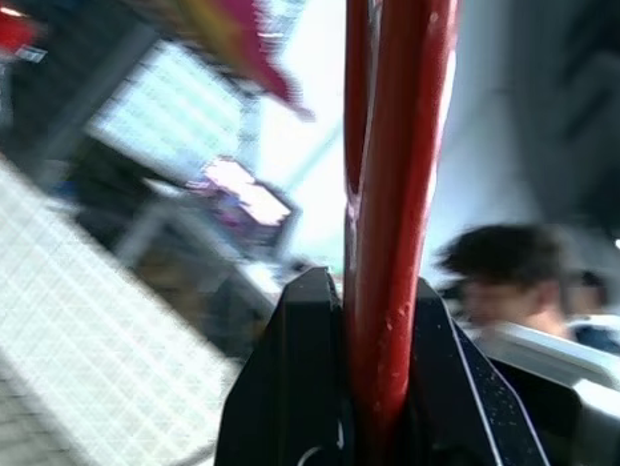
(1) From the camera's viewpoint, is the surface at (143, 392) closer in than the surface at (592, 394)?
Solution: No
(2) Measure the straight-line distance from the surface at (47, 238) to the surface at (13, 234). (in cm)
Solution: Best guess: 4.1 cm.
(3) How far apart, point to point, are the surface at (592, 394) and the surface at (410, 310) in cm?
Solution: It's about 9.8 cm.
